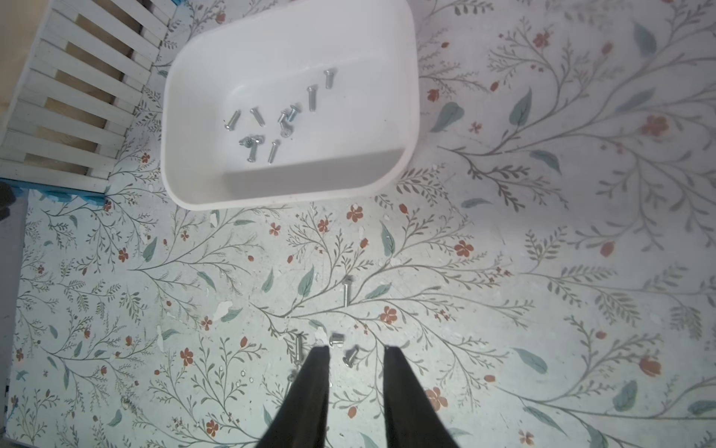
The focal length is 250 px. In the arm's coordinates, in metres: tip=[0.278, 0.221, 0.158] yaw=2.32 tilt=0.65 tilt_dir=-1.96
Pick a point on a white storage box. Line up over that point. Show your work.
White storage box: pixel (310, 176)
Going straight down, the gripper lands at: (404, 297)
Offset right in the image ≈ -0.097 m
Offset up in the image ≈ 0.115 m
Image right, in the arm's axes = (cos(yaw), sin(yaw)) = (cos(2.32), sin(2.32)) = (-0.681, 0.732)
Image up, in the arm's axes = (-sin(yaw), cos(yaw)) = (-0.732, -0.681)
Move = offset right · image right + offset up · image up = -0.097 · (-0.681, 0.732) + 0.115 · (-0.732, -0.681) = (-0.018, -0.149) m
Target = tip + move = (0.278, 0.221) + (-0.018, -0.149) = (0.260, 0.072) m
Distance to move = √((-0.018)² + (-0.149)²) = 0.150 m
Already lined up (within 0.02 m)? 0.150 ≥ 0.02, so no
